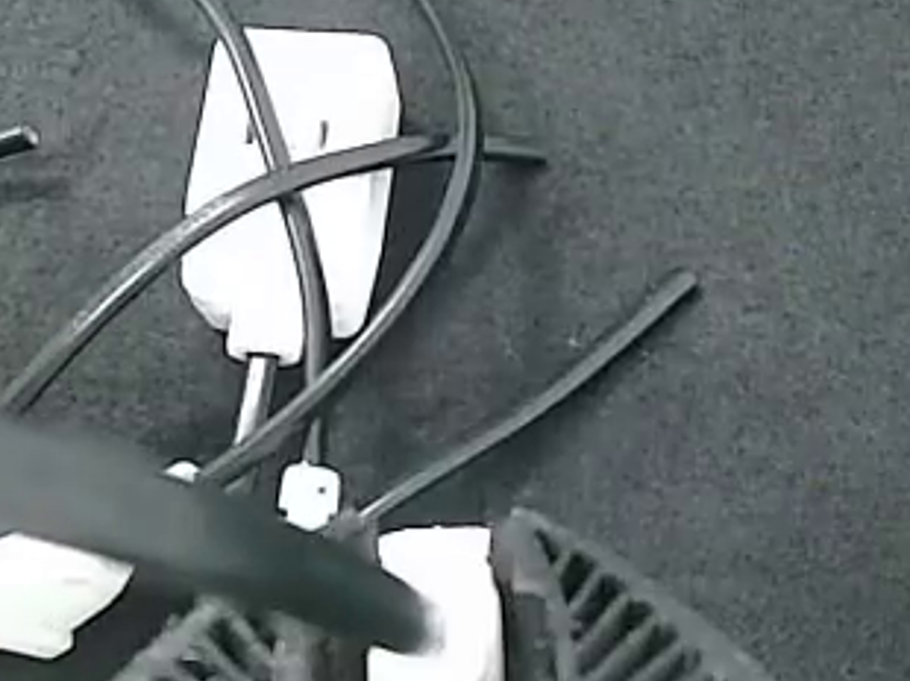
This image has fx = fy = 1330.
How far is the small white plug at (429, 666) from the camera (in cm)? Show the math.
True span: about 1.2 cm
Opposite edges: (368, 666), (503, 666)
Span in the image = 503 - 368 = 135 px
Distance = focal length * true span / span in the image = 1330 * 1.2 / 135 = 11.8 cm
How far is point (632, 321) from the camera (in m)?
0.225
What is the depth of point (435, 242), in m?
0.224
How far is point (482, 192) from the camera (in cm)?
23.7
